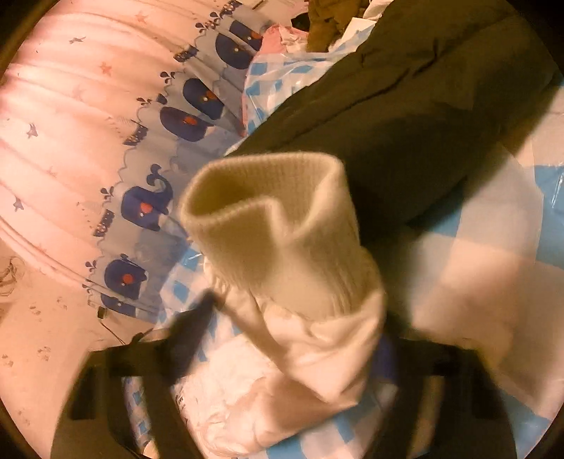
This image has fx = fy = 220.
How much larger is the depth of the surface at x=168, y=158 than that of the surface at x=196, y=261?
6.8 inches
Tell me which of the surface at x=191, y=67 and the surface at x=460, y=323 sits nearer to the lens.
the surface at x=460, y=323
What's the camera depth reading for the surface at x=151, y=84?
23.8 inches
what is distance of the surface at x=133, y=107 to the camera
23.6 inches
